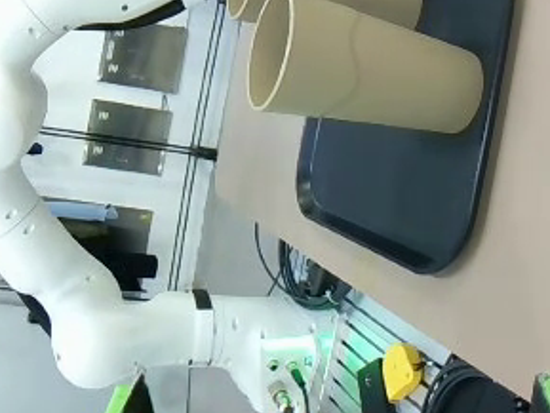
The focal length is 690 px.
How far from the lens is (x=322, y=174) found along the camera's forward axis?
0.742 m

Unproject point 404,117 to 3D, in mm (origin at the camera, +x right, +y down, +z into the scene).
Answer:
(92, -64, 484)

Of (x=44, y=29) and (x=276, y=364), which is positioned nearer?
(x=44, y=29)

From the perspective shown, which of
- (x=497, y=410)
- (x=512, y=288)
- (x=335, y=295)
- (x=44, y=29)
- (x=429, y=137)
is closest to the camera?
(x=512, y=288)

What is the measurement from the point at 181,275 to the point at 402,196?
13.178ft

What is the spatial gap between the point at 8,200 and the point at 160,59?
357.7cm

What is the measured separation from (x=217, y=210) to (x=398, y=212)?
3.770 meters

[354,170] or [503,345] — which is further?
[354,170]

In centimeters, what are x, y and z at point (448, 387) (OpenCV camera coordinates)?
(17.8, 18.8, 68.4)

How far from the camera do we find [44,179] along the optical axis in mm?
4149

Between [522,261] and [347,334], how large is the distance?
0.545 metres

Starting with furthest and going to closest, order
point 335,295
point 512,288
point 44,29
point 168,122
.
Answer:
point 168,122, point 335,295, point 44,29, point 512,288

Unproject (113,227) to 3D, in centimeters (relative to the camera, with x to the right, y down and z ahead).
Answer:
(-102.9, 13.2, 431.3)

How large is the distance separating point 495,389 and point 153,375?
13.565ft

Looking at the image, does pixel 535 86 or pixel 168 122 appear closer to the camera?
pixel 535 86

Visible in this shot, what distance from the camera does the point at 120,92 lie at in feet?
13.924

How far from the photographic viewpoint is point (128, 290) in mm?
4372

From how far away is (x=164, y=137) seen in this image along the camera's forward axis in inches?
171.85

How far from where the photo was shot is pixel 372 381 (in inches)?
32.88

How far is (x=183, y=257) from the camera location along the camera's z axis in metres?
4.500

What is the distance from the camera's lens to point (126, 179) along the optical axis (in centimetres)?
430.8

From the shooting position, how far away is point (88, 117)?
165.41 inches

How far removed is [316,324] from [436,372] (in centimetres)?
28.6
